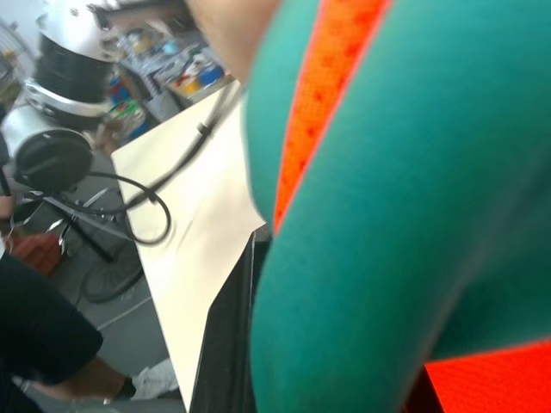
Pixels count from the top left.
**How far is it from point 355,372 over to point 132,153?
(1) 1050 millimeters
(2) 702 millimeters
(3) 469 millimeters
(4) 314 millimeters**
2

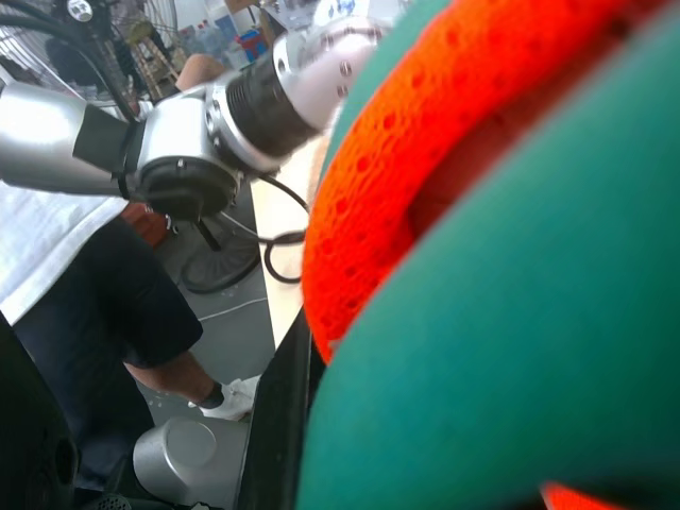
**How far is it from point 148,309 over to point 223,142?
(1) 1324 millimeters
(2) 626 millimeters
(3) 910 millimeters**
2

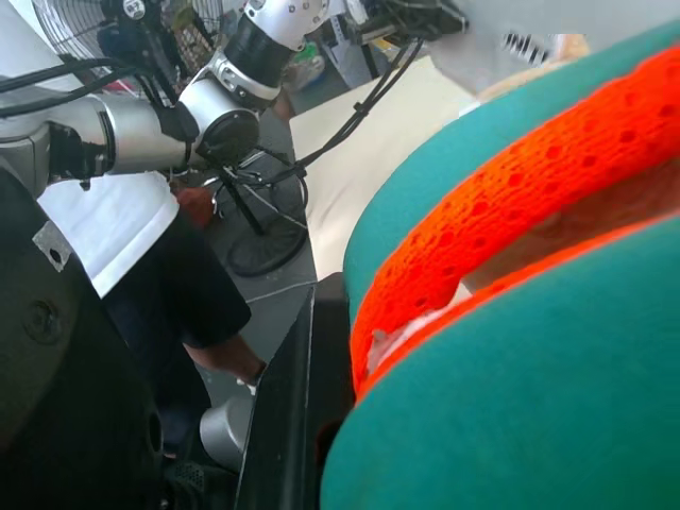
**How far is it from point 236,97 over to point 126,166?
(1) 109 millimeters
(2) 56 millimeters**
1

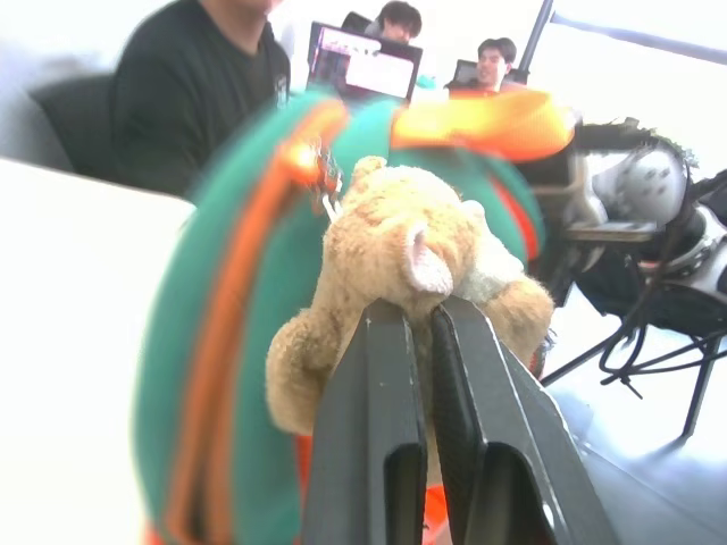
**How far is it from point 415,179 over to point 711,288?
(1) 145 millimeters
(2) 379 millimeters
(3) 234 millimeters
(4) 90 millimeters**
2

